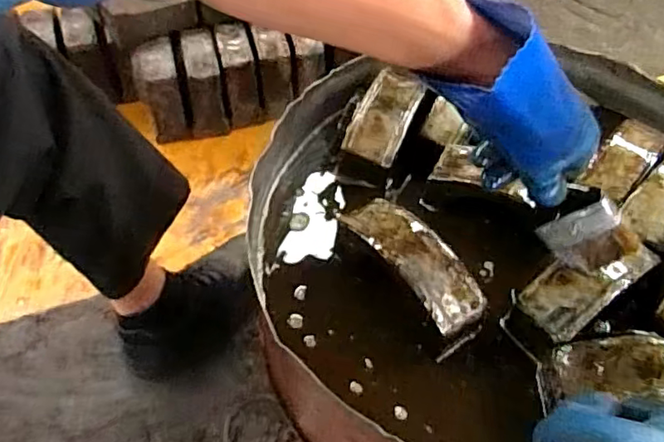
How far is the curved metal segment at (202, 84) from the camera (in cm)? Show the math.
Endpoints: (197, 31), (211, 136)
Physical size ≈ 22.0 cm
Size in pixels = √((211 - 197)² + (136 - 31)²) = 106 px
Focal length ≈ 570 px
Distance = focal length · physical size / size in pixels = 570 · 22.0 / 106 = 118.3 cm
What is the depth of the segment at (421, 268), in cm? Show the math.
Endpoints: (366, 203), (474, 324)
Physical size ≈ 15.4 cm
Size in pixels = √((474 - 366)² + (324 - 203)²) = 162 px
Distance = focal length · physical size / size in pixels = 570 · 15.4 / 162 = 54.2 cm
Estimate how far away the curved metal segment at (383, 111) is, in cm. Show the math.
Endpoints: (403, 73), (363, 158)
Physical size ≈ 11.1 cm
Size in pixels = √((403 - 363)² + (158 - 73)²) = 94 px
Distance = focal length · physical size / size in pixels = 570 · 11.1 / 94 = 67.3 cm
